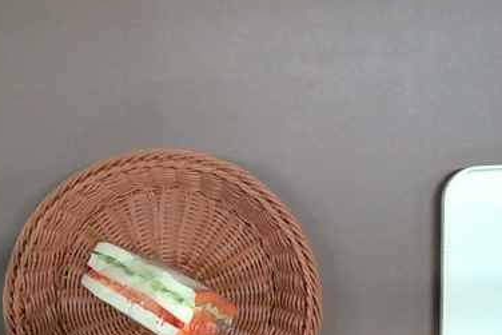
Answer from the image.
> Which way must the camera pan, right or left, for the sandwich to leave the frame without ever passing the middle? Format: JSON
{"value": "right"}
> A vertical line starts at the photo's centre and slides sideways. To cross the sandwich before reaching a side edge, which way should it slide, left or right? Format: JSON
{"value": "left"}
